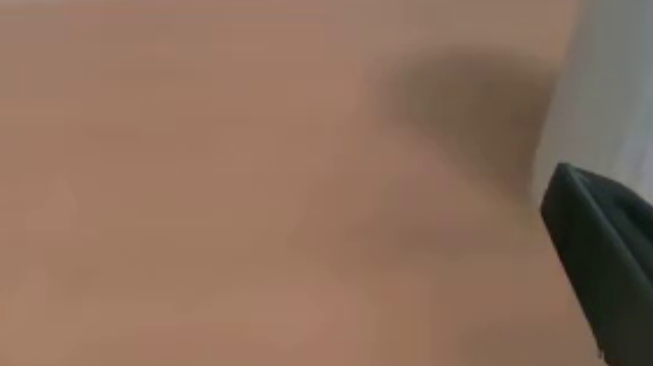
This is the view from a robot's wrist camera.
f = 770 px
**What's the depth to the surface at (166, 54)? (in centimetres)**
71.1 centimetres, roughly.

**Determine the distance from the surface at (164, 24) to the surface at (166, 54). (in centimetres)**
approx 7.2 centimetres

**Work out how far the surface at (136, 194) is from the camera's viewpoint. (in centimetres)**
Approximately 51.8 centimetres.

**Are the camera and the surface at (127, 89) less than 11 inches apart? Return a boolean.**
False

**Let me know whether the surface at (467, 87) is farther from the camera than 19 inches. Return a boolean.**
True

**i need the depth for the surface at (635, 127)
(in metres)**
I'd estimate 0.432 metres.

